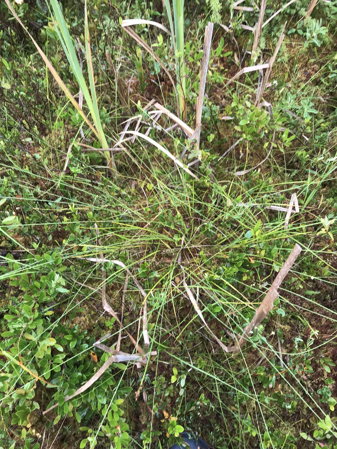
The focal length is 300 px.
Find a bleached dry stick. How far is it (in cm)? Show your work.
Pixel: (203, 78)
Endpoints: (196, 148), (210, 22)
Apparent size = √((210 − 196)² + (148 − 22)²) = 127 px
True size ≈ 32.0 cm
Depth = focal length × true size / apparent size = 300 × 32.0 / 127 = 75.6 cm
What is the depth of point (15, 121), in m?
1.010
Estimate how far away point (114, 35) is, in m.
1.023
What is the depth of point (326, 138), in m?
0.968
